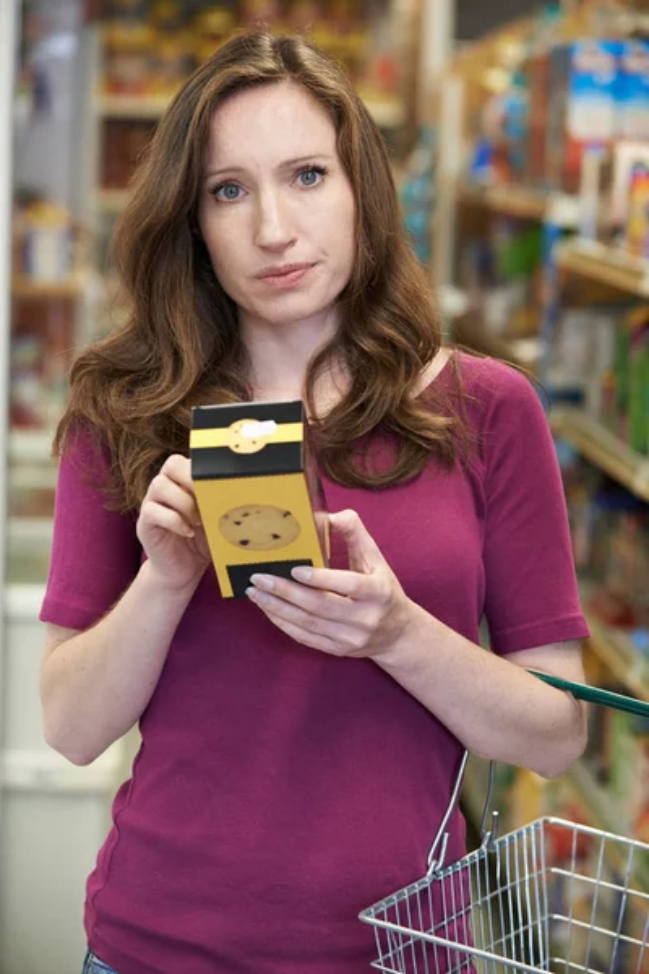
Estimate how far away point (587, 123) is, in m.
3.95
